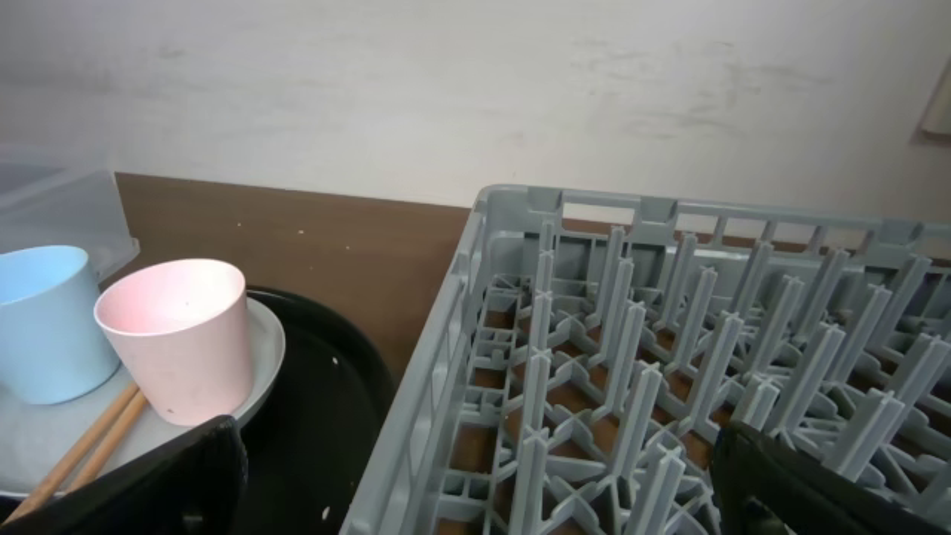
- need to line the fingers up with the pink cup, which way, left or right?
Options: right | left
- left
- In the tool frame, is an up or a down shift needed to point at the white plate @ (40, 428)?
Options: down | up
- down
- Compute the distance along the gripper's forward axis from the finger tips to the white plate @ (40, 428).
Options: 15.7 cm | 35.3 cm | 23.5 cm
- 15.7 cm
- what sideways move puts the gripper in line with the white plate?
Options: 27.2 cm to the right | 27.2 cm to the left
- 27.2 cm to the left
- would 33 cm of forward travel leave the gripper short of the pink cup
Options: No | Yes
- No
